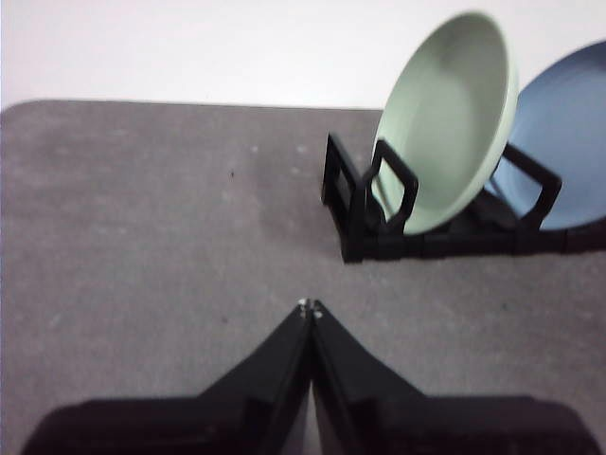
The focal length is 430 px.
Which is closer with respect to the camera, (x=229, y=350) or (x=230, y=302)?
(x=229, y=350)

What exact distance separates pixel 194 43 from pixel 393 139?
41.5cm

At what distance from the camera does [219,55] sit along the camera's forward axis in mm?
715

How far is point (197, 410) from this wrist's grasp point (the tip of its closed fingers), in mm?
79

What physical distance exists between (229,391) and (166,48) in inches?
28.70

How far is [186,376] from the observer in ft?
0.883

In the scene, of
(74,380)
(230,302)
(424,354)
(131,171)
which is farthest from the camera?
(131,171)

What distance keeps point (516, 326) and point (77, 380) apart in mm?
306

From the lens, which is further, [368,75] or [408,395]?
[368,75]

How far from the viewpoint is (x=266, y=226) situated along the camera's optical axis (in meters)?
0.424

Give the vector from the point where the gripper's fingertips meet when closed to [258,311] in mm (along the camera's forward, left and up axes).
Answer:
(190, 39, -36)

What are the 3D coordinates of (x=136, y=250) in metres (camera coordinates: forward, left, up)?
(0.374, 0.150, -0.020)

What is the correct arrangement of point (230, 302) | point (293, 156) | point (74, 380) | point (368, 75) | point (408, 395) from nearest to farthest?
point (408, 395) < point (74, 380) < point (230, 302) < point (293, 156) < point (368, 75)

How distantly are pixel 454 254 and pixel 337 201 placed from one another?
12.5 cm

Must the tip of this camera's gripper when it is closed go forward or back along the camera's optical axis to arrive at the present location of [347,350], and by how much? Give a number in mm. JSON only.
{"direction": "back", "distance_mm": 35}

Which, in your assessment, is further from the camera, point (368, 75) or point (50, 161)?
point (368, 75)

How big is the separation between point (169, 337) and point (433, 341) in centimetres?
18.5

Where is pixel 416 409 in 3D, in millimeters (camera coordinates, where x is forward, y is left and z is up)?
(55, -14, -23)

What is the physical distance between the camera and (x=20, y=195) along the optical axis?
1.436ft

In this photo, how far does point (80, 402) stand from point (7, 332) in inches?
3.40

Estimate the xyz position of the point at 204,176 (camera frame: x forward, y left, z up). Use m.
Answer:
(0.504, 0.124, 0.060)

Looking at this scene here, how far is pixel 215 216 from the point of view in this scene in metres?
0.432

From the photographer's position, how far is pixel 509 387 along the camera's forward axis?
280 mm

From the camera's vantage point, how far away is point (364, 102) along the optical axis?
0.795 meters

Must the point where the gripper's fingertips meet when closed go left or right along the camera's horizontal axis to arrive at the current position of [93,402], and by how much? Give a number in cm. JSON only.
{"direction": "left", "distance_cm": 2.9}

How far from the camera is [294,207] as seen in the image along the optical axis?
46.2 centimetres

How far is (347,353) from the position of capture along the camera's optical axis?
0.096 meters
